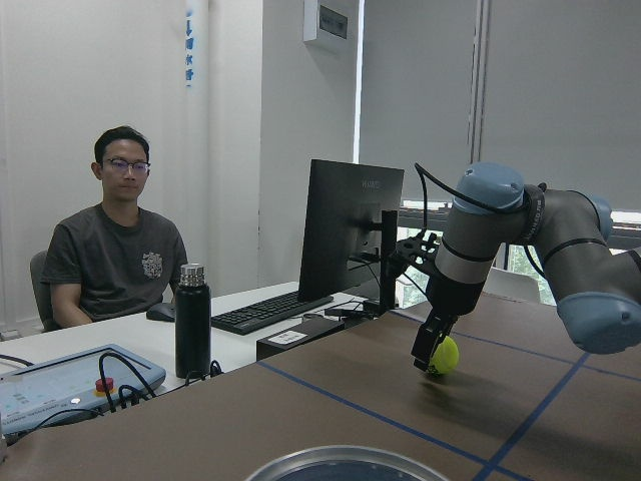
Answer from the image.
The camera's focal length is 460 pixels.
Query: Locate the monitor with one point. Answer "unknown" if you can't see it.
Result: column 352, row 225
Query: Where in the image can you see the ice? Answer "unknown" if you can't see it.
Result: unknown
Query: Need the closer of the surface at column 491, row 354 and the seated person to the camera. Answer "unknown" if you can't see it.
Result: surface at column 491, row 354
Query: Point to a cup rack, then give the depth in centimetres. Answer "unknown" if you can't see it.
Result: unknown
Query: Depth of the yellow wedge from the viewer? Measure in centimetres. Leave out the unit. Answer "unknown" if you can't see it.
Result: unknown
